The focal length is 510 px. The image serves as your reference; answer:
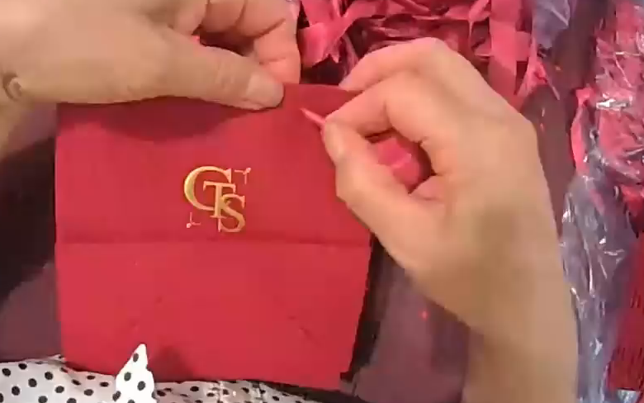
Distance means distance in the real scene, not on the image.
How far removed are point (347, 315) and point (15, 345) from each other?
0.575 feet

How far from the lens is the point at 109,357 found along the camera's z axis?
0.654 ft

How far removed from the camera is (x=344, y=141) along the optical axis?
0.621ft

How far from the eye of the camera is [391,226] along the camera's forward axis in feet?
0.589

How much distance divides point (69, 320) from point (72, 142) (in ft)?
0.252

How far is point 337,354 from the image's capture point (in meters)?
0.241

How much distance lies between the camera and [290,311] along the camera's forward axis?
0.228m

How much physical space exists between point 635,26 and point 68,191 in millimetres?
489

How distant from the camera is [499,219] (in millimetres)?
162

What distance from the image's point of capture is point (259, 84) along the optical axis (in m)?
0.185

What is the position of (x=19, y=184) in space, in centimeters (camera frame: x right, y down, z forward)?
(-15.7, -1.6, 23.4)

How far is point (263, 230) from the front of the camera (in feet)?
0.718

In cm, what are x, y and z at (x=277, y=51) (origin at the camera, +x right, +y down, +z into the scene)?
(-1.6, -5.8, 19.0)

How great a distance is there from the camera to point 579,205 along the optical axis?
392mm

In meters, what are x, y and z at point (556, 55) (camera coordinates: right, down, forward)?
(0.217, -0.143, 0.422)
